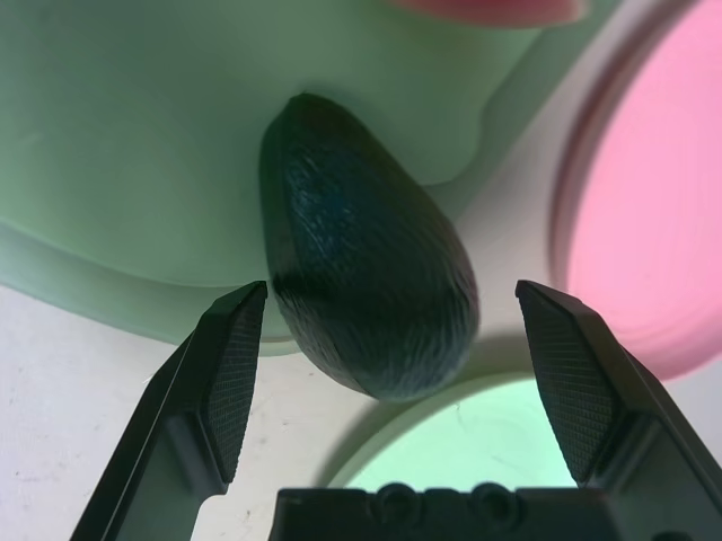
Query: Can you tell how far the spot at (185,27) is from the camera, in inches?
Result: I'd estimate 4.7 inches.
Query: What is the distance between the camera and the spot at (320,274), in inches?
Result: About 4.4 inches from the camera.
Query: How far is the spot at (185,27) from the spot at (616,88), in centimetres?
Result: About 15.6 centimetres, straight-line.
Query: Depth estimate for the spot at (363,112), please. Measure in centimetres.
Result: About 14.3 centimetres from the camera.
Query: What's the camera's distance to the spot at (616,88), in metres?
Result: It's about 0.171 metres away.
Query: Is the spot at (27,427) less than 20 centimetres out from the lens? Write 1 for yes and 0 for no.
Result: 1
